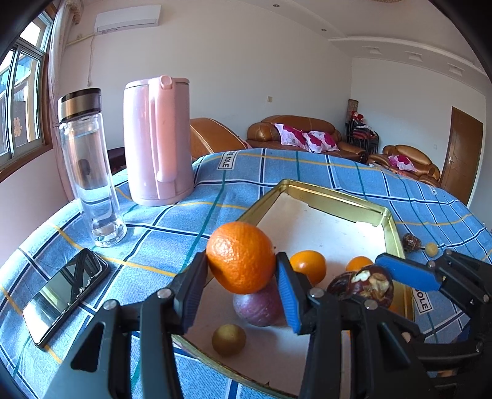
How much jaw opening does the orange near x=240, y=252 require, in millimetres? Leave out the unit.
39
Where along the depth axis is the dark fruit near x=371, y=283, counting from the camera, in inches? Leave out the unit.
3.6
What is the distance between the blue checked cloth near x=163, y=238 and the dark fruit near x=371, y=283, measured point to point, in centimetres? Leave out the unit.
23.9
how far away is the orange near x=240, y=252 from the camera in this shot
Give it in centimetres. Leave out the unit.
10.2
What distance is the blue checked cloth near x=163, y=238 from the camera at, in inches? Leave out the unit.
9.4
